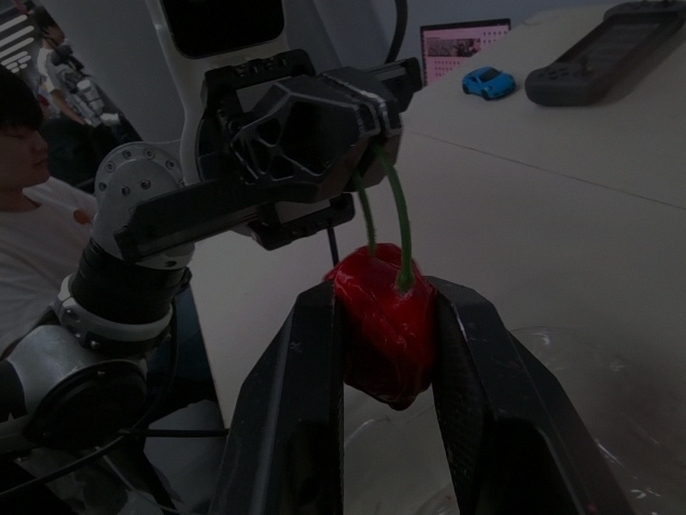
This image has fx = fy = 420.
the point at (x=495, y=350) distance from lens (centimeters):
6.5
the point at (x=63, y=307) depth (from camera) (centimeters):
24.7
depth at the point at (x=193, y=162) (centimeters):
15.5
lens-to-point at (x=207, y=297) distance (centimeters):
52.5
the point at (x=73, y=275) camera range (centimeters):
26.1
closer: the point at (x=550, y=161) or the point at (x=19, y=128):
point at (x=550, y=161)
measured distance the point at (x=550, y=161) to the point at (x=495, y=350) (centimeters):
41.4
